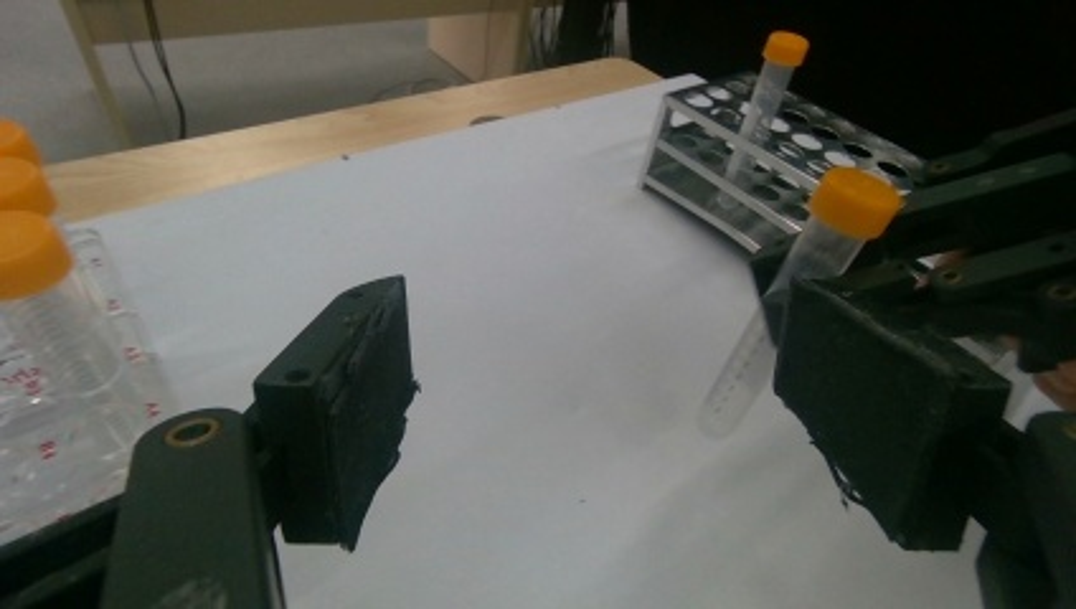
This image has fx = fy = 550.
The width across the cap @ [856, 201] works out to 2 centimeters.
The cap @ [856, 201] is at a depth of 14 centimeters.
